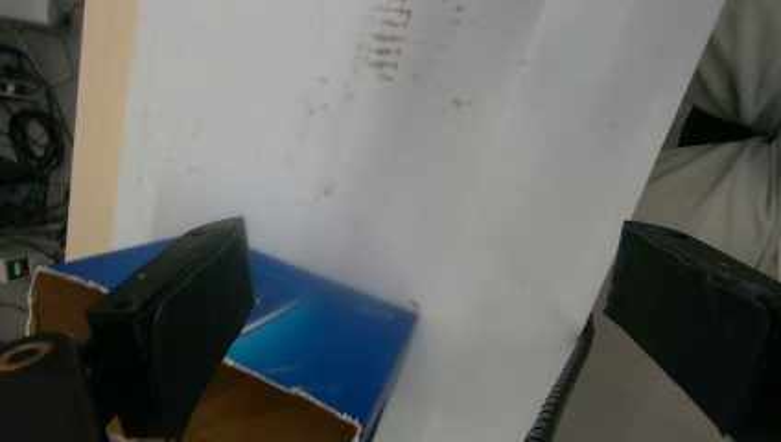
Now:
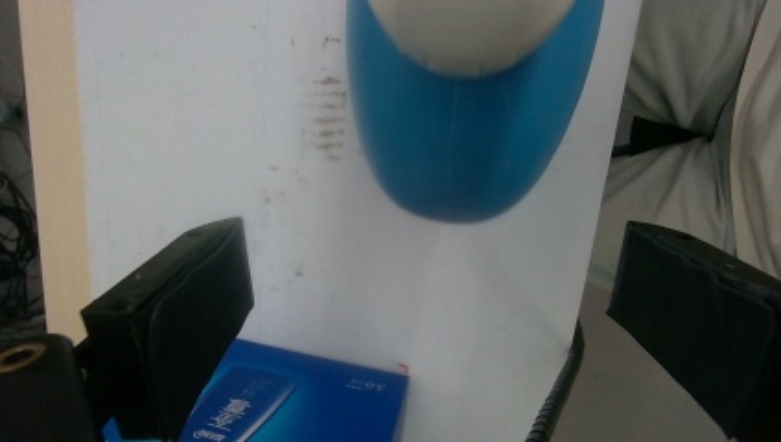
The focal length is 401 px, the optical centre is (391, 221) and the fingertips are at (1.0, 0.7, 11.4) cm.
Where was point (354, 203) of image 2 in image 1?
[397, 128]
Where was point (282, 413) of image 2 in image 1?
[290, 317]
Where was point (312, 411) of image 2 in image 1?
[319, 321]
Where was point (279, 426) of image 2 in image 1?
[286, 326]
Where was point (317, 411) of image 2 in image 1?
[325, 323]
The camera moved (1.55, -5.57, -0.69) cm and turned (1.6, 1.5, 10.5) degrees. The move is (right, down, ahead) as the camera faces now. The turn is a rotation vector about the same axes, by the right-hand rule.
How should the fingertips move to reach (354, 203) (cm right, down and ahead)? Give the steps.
In image 1: (397, 128)
Lens distortion: small
Without the rotation = (397, 128) rotated by (-1.6, -1.5, -10.5) degrees = (371, 141)
Shift in y = 141 - 203 = -62 px
Pixels from centre = 141 - 221 = -80 px
Depth = (focal length × move down - pixels from centre × move ahead) / shift = (401 × (-5.57) - (-80) × (-0.69)) / (-62) = (-2233.57 - 55.2) / (-62) = -2288.77 / (-62) = 36.9 cm
Right of the camera = (x - centre x) × depth / focal length = (354 - 391) × 36.9 / 401 = -3.4 cm
Down from the camera = (y - centre y) × depth / focal length = (203 - 221) × 36.9 / 401 = -1.7 cm
From the fingertips = (right, down, depth) - fingertips = (-3.4, -1.7, 36.9) - (1.0, 0.7, 11.4) = (-4.4, -2.4, 25.5) cm
Between the fingers? no
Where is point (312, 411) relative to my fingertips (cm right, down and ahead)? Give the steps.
In image 1: (319, 321)
Lens distortion: small
Without the rotation = (319, 321) rotated by (-1.6, -1.5, -10.5) degrees = (328, 346)
Shift in y = 346 - 411 = -65 px
Pixels from centre = 346 - 221 = 125 px
Depth = (focal length × move down - pixels from centre × move ahead) / shift = (401 × (-5.57) - 125 × (-0.69)) / (-65) = (-2233.57 - (-86.25)) / (-65) = -2147.32 / (-65) = 33.0 cm
Right of the camera = (x - centre x) × depth / focal length = (312 - 391) × 33.0 / 401 = -6.5 cm
Down from the camera = (y - centre y) × depth / focal length = (411 - 221) × 33.0 / 401 = 15.6 cm
From the fingertips = (right, down, depth) - fingertips = (-6.5, 15.6, 33.0) - (1.0, 0.7, 11.4) = (-7.5, 14.9, 21.6) cm
Between the fingers? no
